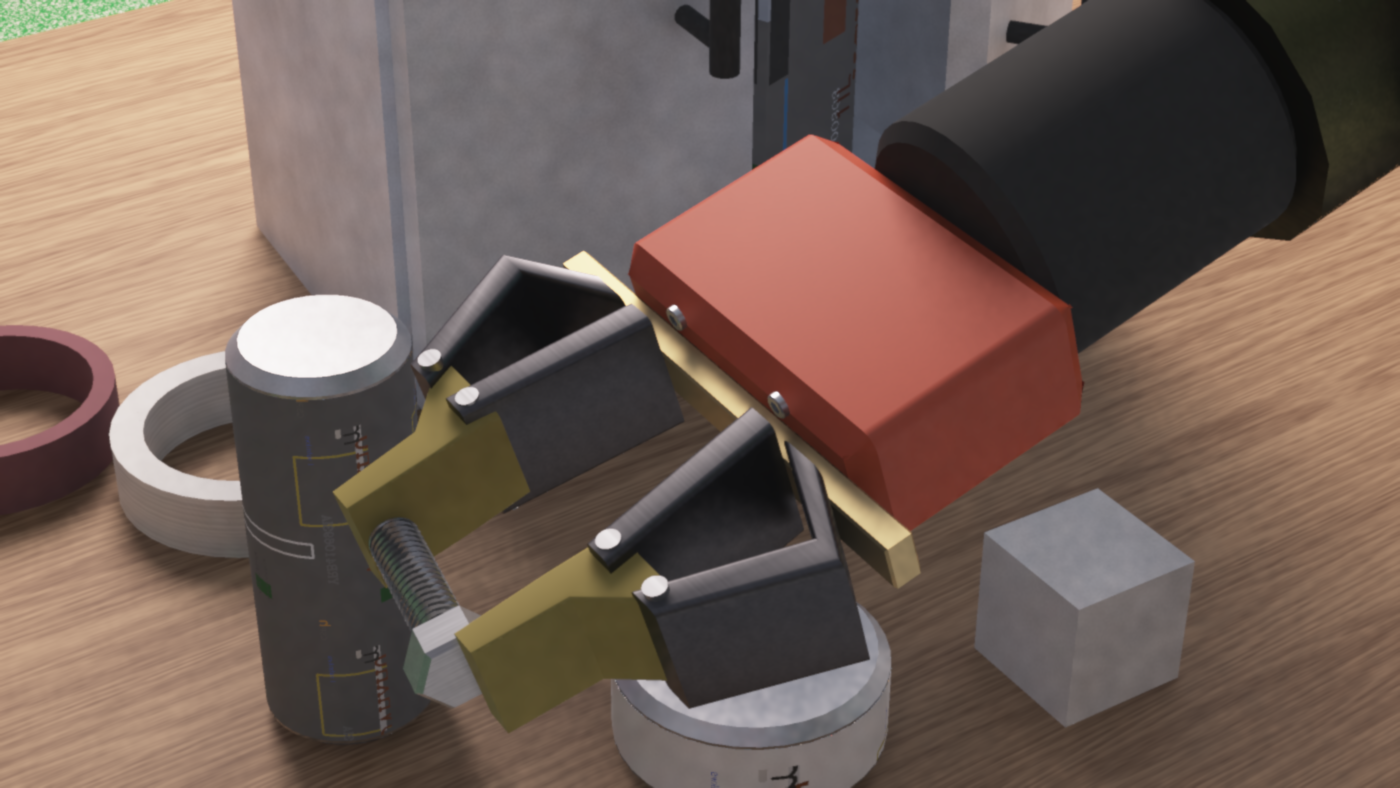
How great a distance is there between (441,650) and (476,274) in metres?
0.454

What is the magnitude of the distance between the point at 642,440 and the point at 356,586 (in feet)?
0.821

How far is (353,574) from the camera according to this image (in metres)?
0.685

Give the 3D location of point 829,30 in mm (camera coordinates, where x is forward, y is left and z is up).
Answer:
(944, -52, 146)

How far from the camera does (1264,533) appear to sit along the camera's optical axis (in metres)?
0.819

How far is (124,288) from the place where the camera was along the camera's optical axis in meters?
0.958

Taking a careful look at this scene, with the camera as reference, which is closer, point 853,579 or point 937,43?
point 853,579

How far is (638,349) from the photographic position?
44.5cm

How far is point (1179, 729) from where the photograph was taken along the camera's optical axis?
73.2cm

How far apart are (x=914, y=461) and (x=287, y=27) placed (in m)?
0.533

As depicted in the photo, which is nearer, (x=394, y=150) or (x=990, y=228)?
(x=990, y=228)

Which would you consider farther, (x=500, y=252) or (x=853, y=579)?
(x=500, y=252)

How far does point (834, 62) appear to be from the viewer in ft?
3.135

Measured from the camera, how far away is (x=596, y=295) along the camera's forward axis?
454 mm

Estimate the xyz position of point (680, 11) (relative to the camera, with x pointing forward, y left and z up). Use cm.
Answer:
(83.3, 0.7, 13.6)

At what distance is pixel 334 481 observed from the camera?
2.187 feet

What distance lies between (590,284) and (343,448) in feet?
0.735
